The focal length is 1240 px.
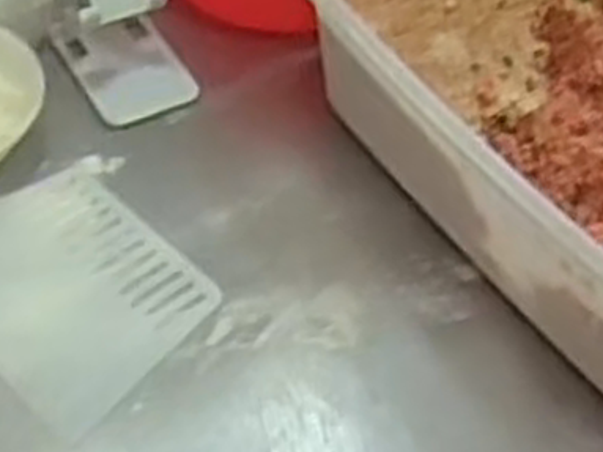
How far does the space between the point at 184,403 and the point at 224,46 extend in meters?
0.281

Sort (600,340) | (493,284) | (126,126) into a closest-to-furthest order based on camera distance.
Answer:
(600,340)
(493,284)
(126,126)

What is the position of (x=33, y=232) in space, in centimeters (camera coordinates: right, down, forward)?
(-15.0, 0.3, 71.1)

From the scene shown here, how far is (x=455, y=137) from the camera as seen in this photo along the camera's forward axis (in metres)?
0.624

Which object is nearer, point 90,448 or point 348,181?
point 90,448

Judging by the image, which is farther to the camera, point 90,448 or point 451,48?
point 451,48

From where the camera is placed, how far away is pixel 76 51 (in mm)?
815

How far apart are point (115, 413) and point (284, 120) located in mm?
227

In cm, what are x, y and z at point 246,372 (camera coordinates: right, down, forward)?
(-2.8, 7.6, 65.3)

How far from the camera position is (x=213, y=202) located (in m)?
0.728

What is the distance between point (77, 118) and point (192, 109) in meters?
0.070

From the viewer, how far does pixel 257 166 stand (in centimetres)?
74.9

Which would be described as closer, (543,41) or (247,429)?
(247,429)

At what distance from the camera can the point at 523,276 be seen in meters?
0.639

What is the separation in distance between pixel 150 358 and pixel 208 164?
0.142 m

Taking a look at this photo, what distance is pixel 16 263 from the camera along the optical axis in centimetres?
69.7

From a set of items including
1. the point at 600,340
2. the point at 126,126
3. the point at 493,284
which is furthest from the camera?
the point at 126,126

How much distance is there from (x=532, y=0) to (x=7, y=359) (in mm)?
362

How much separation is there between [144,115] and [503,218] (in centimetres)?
25.7

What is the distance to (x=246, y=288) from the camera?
687mm

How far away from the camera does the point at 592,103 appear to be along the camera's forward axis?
0.750m

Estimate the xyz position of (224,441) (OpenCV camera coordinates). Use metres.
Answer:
(-0.038, 0.106, 0.625)

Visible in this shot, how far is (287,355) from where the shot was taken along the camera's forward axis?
658 millimetres
